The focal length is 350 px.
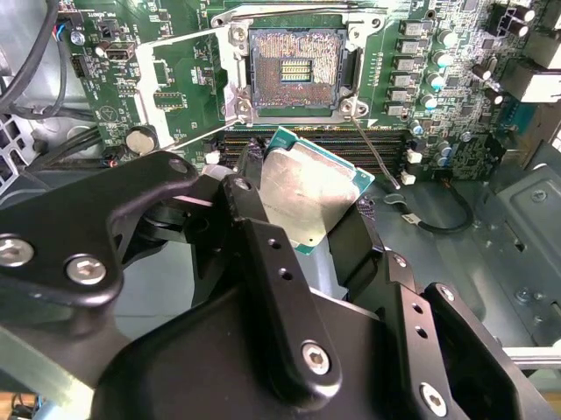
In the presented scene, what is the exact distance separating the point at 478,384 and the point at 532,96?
7.55 inches

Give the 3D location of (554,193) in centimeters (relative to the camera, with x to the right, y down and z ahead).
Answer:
(16.3, -0.9, 20.3)

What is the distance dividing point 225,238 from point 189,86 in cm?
16.4

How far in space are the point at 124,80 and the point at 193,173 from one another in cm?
15.9

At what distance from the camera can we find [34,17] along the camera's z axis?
8.50 inches

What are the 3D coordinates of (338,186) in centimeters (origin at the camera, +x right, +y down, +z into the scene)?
(2.4, -0.9, 14.0)

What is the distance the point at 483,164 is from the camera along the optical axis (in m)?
0.27

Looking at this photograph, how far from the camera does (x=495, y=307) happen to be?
7.79 inches

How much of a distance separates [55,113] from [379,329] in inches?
10.89

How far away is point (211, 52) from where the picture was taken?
0.712 ft

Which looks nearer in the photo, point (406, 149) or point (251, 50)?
point (251, 50)

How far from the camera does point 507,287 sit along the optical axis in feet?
0.68

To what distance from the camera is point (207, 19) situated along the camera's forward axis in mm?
205

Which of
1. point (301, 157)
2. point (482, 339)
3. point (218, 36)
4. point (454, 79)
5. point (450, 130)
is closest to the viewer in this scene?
point (482, 339)

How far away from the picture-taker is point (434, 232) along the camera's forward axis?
24.4 centimetres

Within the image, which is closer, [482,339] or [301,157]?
[482,339]

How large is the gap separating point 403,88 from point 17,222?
0.749 ft

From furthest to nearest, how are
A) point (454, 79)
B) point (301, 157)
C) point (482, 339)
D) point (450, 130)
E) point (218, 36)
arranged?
1. point (450, 130)
2. point (454, 79)
3. point (218, 36)
4. point (301, 157)
5. point (482, 339)

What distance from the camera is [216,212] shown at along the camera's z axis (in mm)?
112

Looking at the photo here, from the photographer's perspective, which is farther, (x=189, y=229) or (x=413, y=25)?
(x=413, y=25)

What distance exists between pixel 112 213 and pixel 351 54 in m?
0.19

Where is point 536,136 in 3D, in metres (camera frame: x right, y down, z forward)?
(0.172, -0.049, 0.230)

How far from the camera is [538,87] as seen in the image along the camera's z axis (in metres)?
0.20
